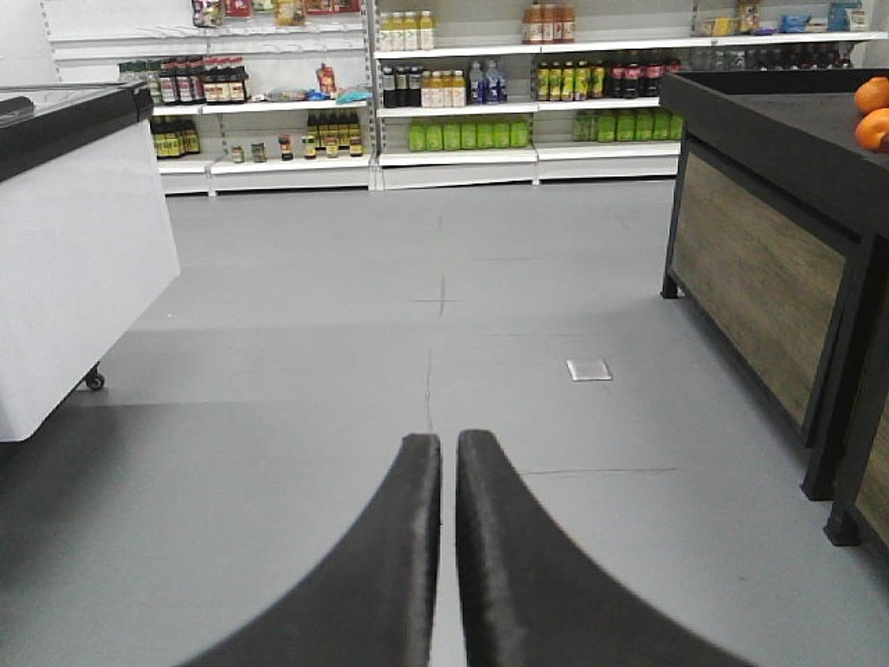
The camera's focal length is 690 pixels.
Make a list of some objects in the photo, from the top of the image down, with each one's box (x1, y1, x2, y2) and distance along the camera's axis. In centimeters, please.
1. black produce display stand: [661, 69, 889, 549], 156.8 cm
2. white checkout counter: [0, 85, 179, 442], 145.4 cm
3. orange fruit: [856, 108, 889, 151], 135.1 cm
4. green bottle: [596, 110, 617, 143], 403.4 cm
5. green bottle: [617, 110, 636, 142], 400.1 cm
6. green bottle: [408, 121, 426, 151], 400.0 cm
7. green bottle: [443, 121, 461, 151], 398.4 cm
8. green bottle: [460, 122, 478, 150], 401.6 cm
9. white store shelf: [378, 147, 538, 168], 392.7 cm
10. white store shelf: [210, 151, 371, 175], 394.8 cm

